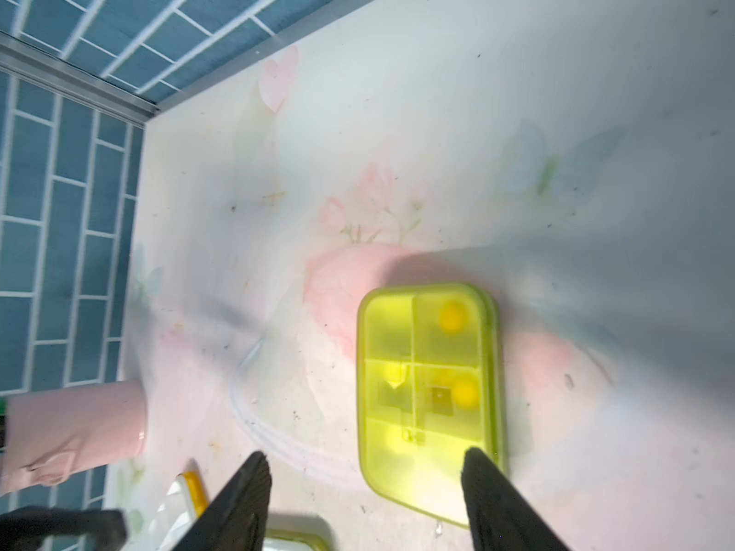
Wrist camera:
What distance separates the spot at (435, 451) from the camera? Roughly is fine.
5 inches.

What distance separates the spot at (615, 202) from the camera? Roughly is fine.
5 inches.

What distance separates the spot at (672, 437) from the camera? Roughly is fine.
4 inches.

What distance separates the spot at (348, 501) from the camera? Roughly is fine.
7 inches.

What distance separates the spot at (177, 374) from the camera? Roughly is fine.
13 inches.

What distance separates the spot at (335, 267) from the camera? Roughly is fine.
8 inches.

